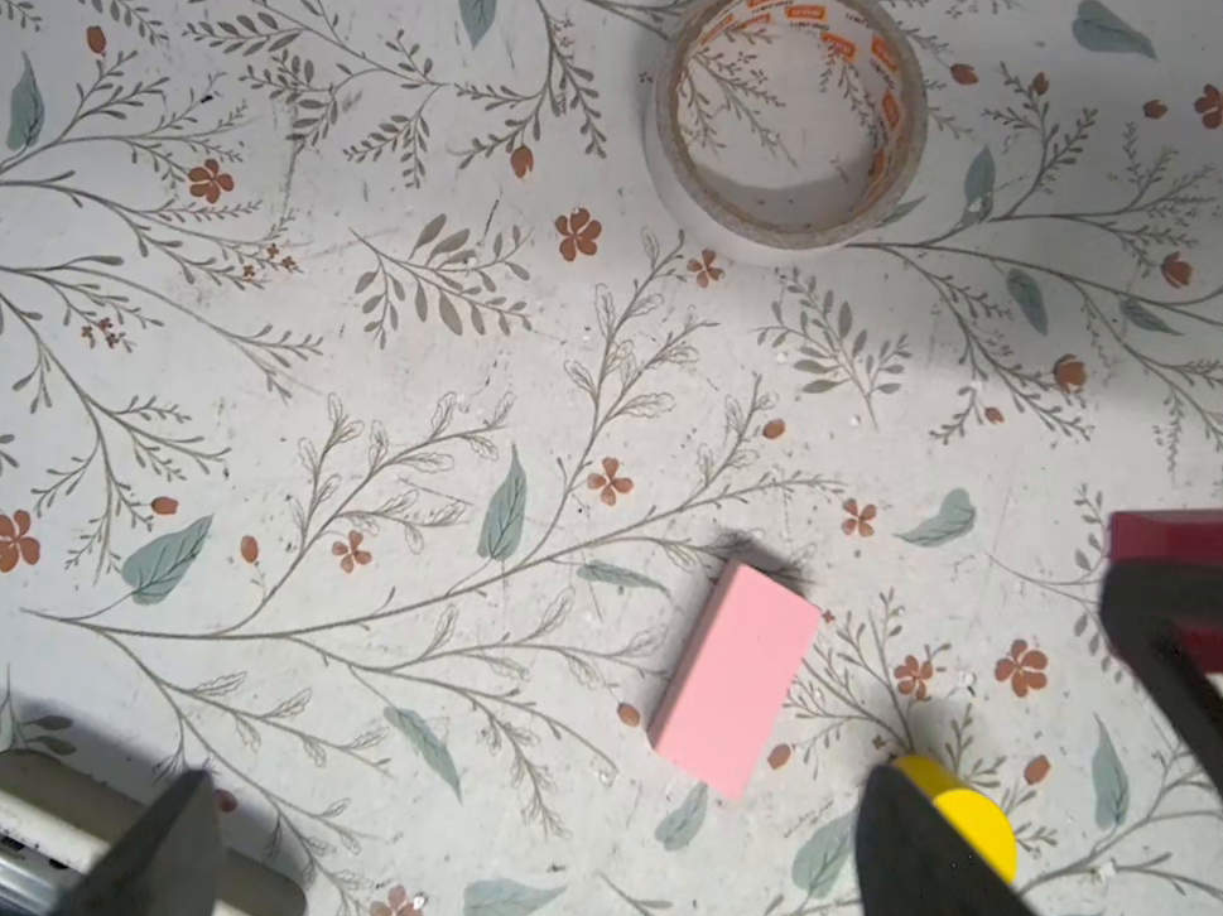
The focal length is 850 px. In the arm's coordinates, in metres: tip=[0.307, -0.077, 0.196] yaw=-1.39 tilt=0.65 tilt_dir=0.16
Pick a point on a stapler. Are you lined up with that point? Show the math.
Stapler: pixel (51, 819)
Where the gripper would land if lowered vertically: (517, 615)
Gap right in the image ≈ -0.130 m
Gap up in the image ≈ -0.046 m
Image right, in the arm's axes = (cos(yaw), sin(yaw)) = (cos(-1.39), sin(-1.39)) = (0.180, -0.984)
Image up, in the arm's axes = (-sin(yaw), cos(yaw)) = (0.984, 0.180)
Move = gap right × image right + gap up × image up = -0.130 × (0.180, -0.984) + (-0.046) × (0.984, 0.180) = (-0.069, 0.120) m
New position = tip + move = (0.307, -0.077) + (-0.069, 0.120) = (0.238, 0.043) m
Distance to move = √((-0.069)² + 0.120²) = 0.138 m
Lined up (within 0.02 m)? 0.138 ≥ 0.02, so no
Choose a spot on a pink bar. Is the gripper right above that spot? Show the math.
Pink bar: pixel (716, 719)
Where the gripper would land if lowered vertically: (517, 615)
Gap right in the image ≈ 0.060 m
Gap up in the image ≈ -0.027 m
Image right, in the arm's axes = (cos(yaw), sin(yaw)) = (cos(-1.39), sin(-1.39)) = (0.180, -0.984)
Image up, in the arm's axes = (-sin(yaw), cos(yaw)) = (0.984, 0.180)
Move = gap right × image right + gap up × image up = 0.060 × (0.180, -0.984) + (-0.027) × (0.984, 0.180) = (-0.016, -0.064) m
New position = tip + move = (0.307, -0.077) + (-0.016, -0.064) = (0.291, -0.141) m
Distance to move = √((-0.016)² + (-0.064)²) = 0.066 m
Lined up (within 0.02 m)? 0.066 ≥ 0.02, so no
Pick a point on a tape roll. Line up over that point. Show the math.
Tape roll: pixel (791, 115)
Where the gripper would land if lowered vertically: (517, 615)
Gap right in the image ≈ 0.098 m
Gap up in the image ≈ 0.160 m
Image right, in the arm's axes = (cos(yaw), sin(yaw)) = (cos(-1.39), sin(-1.39)) = (0.180, -0.984)
Image up, in the arm's axes = (-sin(yaw), cos(yaw)) = (0.984, 0.180)
Move = gap right × image right + gap up × image up = 0.098 × (0.180, -0.984) + 0.160 × (0.984, 0.180) = (0.175, -0.068) m
New position = tip + move = (0.307, -0.077) + (0.175, -0.068) = (0.482, -0.145) m
Distance to move = √(0.175² + (-0.068)²) = 0.188 m
Lined up already (within 0.02 m)? 0.188 ≥ 0.02, so no
